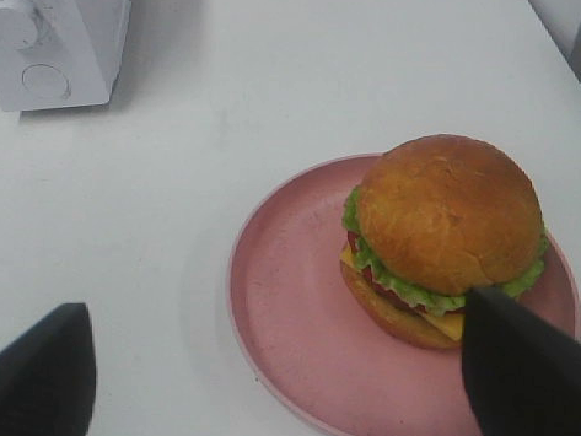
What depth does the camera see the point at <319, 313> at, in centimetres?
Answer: 39.7 cm or so.
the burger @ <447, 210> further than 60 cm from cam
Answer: no
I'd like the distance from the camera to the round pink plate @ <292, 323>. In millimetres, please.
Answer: Approximately 392 mm.
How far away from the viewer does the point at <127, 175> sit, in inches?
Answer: The camera is 19.2 in from the point at <127, 175>.
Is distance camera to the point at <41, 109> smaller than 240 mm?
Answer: no
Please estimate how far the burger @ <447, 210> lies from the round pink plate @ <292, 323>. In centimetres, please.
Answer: Just about 12.6 cm.
